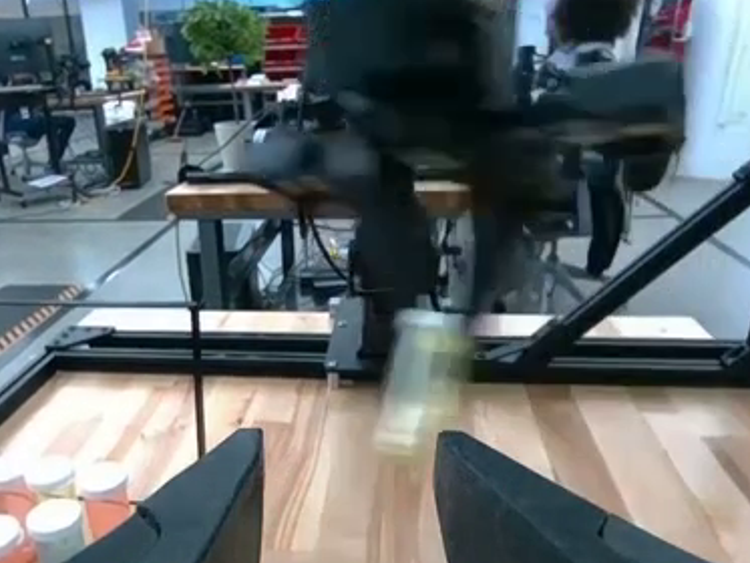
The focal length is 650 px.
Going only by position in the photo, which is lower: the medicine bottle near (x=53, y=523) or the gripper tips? the medicine bottle near (x=53, y=523)
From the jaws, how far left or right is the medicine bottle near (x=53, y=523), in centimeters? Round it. 14 cm to the left
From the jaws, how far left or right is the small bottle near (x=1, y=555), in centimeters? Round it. 15 cm to the left
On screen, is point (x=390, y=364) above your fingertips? yes
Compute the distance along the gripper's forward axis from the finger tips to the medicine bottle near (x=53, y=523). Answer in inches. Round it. 7 in
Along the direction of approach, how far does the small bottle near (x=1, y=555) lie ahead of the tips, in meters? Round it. 0.16 m
